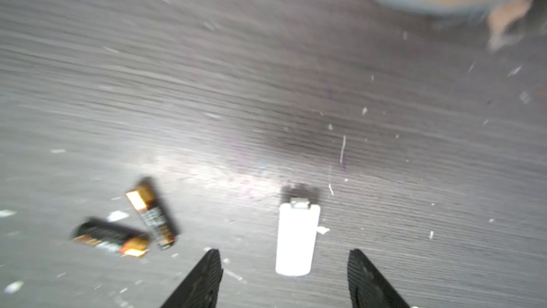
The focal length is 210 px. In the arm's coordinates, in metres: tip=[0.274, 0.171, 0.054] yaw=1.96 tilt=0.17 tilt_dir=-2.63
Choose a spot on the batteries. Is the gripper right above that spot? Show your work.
Batteries: pixel (152, 215)
Spot straight below the gripper: (284, 208)
Error right in the picture ≈ -0.083 m
Error up in the picture ≈ -0.006 m
Picture right, in the arm's axes = (cos(yaw), sin(yaw)) = (cos(1.96), sin(1.96)) = (-0.379, 0.925)
Picture up, in the arm's axes = (-sin(yaw), cos(yaw)) = (-0.925, -0.379)
Move = error right * picture right + error up * picture up = -0.083 * (-0.379, 0.925) + (-0.006) * (-0.925, -0.379) = (0.037, -0.075) m
Goal = tip + move = (0.274, 0.171) + (0.037, -0.075) = (0.311, 0.096) m
Length of the move = sqrt(0.037^2 + (-0.075)^2) = 0.084 m
Lined up (within 0.02 m)? 0.084 >= 0.02, so no
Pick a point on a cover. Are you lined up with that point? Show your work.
Cover: pixel (298, 236)
Spot straight below the gripper: (284, 208)
Error right in the picture ≈ 0.008 m
Error up in the picture ≈ -0.022 m
Picture right, in the arm's axes = (cos(yaw), sin(yaw)) = (cos(1.96), sin(1.96)) = (-0.379, 0.925)
Picture up, in the arm's axes = (-sin(yaw), cos(yaw)) = (-0.925, -0.379)
Move = error right * picture right + error up * picture up = 0.008 * (-0.379, 0.925) + (-0.022) * (-0.925, -0.379) = (0.017, 0.016) m
Goal = tip + move = (0.274, 0.171) + (0.017, 0.016) = (0.291, 0.187) m
Length of the move = sqrt(0.017^2 + 0.016^2) = 0.023 m
Lined up (within 0.02 m)? 0.023 >= 0.02, so no
